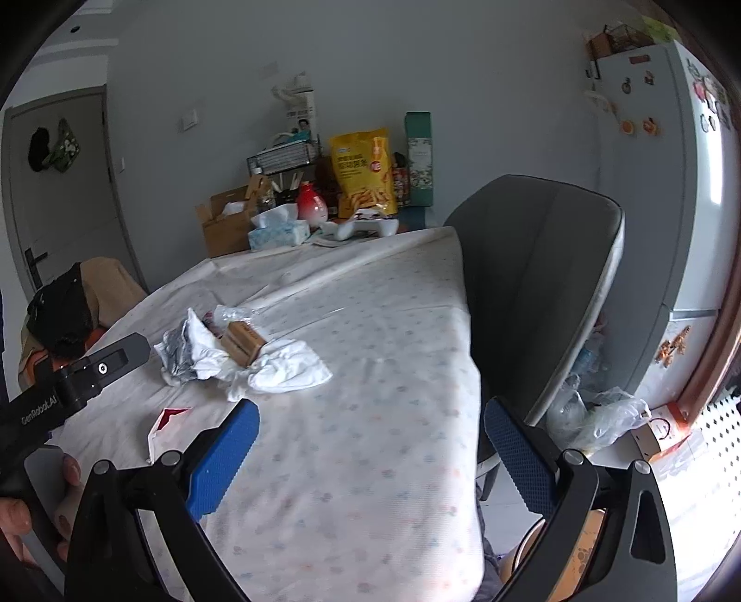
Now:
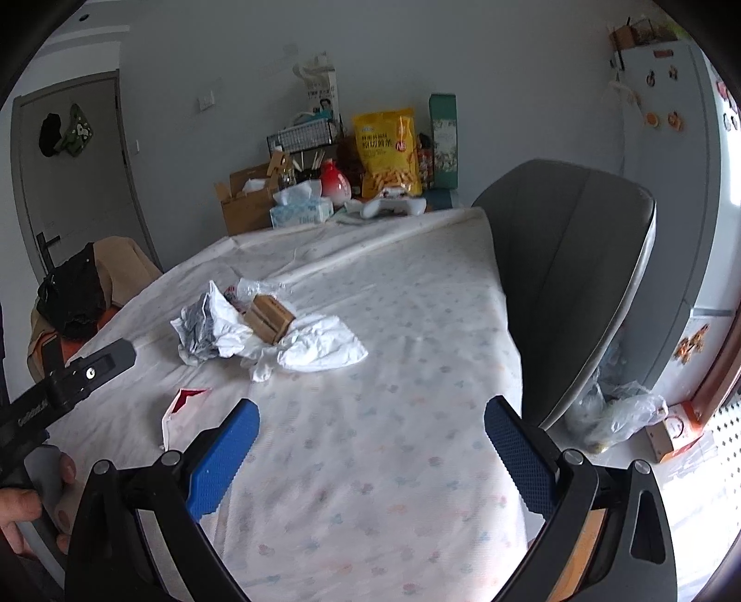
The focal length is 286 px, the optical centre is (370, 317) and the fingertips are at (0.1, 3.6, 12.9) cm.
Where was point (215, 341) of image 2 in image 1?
[193, 365]
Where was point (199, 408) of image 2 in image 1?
[181, 425]
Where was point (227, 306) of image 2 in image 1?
[205, 332]
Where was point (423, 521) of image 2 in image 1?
[376, 526]
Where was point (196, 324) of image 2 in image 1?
[177, 349]
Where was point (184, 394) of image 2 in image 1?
[167, 413]
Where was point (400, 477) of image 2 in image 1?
[356, 487]
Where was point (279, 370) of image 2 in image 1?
[251, 391]
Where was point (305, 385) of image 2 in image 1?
[275, 405]
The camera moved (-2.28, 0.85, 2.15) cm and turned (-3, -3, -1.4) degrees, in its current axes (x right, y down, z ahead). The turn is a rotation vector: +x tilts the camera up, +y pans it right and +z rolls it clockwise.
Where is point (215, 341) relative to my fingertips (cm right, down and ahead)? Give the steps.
Same point in image 1: (193, 365)
Lens distortion: too large to triangulate
Estimated depth ≈ 22.4 cm
Right of the camera ≈ -13.7 cm
Down from the camera ≈ 2.1 cm
From the fingertips = (right, down, depth) − fingertips = (-13.7, 2.1, 22.4) − (0.1, 3.6, 12.9) = (-13.8, -1.5, 9.5) cm
Between the fingers? no
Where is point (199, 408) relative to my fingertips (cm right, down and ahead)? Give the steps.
Same point in image 1: (181, 425)
Lens distortion: too large to triangulate
Estimated depth ≈ 22.6 cm
Right of the camera ≈ -16.3 cm
Down from the camera ≈ 8.6 cm
From the fingertips = (right, down, depth) − fingertips = (-16.3, 8.6, 22.6) − (0.1, 3.6, 12.9) = (-16.4, 5.0, 9.7) cm
Between the fingers? no
